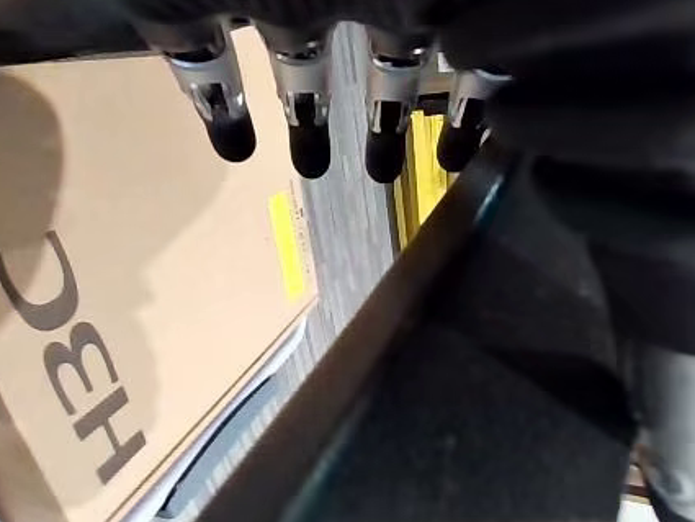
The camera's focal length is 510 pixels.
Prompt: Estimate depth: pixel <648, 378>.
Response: From the lens, pixel <648, 378> is about 70 mm away.

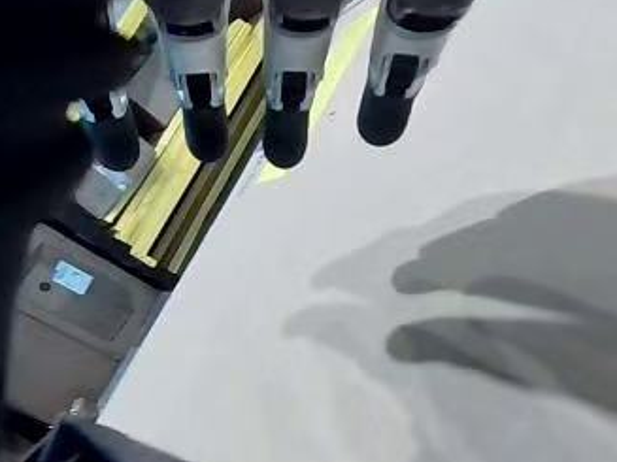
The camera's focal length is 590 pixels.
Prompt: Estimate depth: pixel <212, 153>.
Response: From the lens, pixel <212, 153> is about 175 mm away.

